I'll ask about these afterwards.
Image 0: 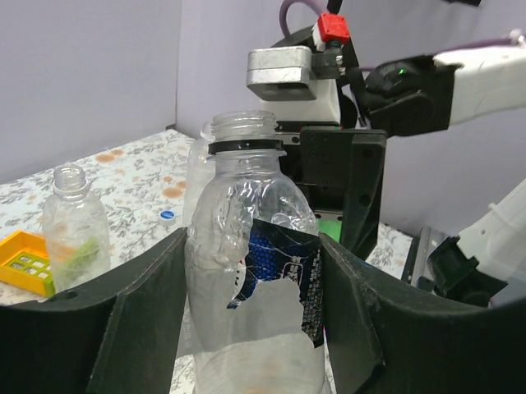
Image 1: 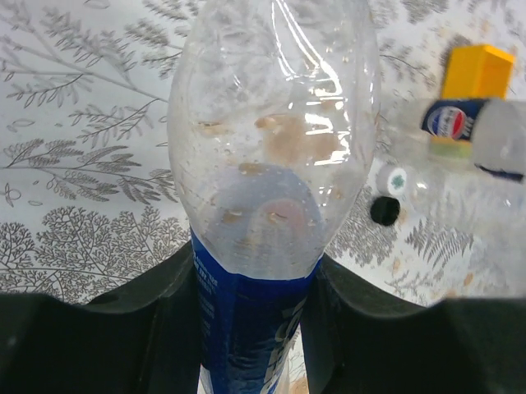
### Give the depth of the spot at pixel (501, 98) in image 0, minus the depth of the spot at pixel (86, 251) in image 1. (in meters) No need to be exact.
0.09

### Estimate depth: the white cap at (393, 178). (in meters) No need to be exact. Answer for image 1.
0.31

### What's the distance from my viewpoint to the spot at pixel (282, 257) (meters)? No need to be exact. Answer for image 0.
0.11

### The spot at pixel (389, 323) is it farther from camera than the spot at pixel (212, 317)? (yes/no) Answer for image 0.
no

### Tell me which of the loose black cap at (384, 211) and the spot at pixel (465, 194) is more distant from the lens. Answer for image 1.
spot at pixel (465, 194)

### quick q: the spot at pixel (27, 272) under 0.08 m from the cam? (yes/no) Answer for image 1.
no

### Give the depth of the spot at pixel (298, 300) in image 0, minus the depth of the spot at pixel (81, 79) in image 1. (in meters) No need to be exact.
-0.07

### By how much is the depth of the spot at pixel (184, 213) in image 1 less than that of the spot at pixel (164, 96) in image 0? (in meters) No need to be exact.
0.68

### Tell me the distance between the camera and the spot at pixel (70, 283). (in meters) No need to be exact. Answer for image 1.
0.20

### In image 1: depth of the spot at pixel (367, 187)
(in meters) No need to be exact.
0.31

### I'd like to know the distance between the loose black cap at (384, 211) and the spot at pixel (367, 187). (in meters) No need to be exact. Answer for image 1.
0.03

